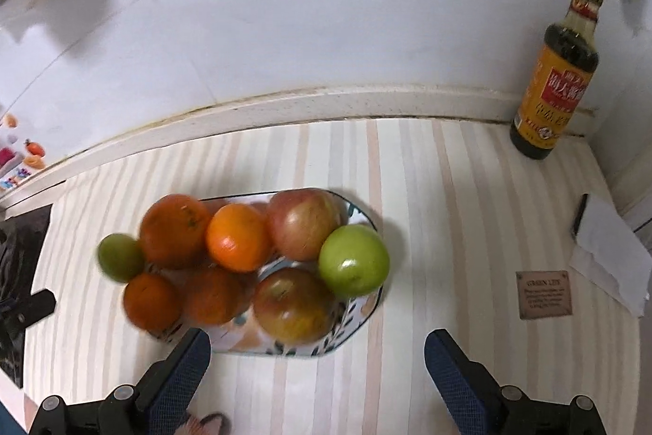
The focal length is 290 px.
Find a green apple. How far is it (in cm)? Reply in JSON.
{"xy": [354, 259], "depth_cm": 20.3}
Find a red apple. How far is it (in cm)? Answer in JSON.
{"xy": [293, 306], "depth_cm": 20.5}
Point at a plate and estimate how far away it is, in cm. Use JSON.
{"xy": [356, 323], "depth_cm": 22.7}
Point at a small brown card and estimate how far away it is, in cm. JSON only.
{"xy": [545, 295], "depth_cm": 22.5}
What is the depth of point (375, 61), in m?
0.27
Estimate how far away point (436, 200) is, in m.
0.28
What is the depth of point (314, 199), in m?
0.23
